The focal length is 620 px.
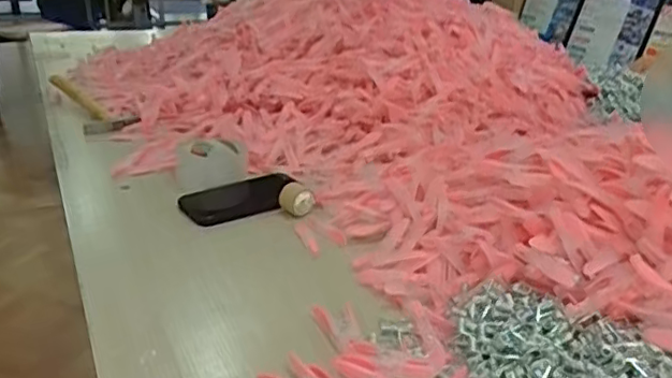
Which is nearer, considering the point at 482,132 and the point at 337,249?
the point at 337,249

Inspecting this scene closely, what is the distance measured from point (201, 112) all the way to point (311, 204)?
355mm

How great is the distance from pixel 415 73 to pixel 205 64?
0.377 m

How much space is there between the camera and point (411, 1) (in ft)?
3.940

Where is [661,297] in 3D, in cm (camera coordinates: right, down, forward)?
(24.5, 8.2, 47.0)

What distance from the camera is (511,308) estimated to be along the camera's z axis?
0.504 meters

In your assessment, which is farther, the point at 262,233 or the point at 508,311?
the point at 262,233

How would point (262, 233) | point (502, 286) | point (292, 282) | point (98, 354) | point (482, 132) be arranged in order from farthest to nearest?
point (482, 132), point (262, 233), point (292, 282), point (502, 286), point (98, 354)

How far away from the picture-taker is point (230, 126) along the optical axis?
38.45 inches

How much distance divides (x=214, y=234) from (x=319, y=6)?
0.620 m

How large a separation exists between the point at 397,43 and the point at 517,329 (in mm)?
674

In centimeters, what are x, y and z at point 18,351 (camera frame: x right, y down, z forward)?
(-75.4, 38.6, 148.2)

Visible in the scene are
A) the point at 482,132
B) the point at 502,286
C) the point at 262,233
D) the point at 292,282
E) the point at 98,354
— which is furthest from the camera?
the point at 482,132

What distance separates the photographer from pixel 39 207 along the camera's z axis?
7.357 ft

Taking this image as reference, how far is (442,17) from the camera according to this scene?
1.139m

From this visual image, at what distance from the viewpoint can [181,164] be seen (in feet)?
2.770

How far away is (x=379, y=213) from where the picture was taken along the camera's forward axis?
712 mm

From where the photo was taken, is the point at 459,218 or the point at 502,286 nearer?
the point at 502,286

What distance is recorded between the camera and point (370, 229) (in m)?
0.690

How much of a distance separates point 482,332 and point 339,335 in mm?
114

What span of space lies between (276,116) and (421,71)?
24.7 cm

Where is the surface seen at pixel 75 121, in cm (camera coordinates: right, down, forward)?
(-41.3, -10.6, 99.0)

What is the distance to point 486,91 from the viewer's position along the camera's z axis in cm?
101.9
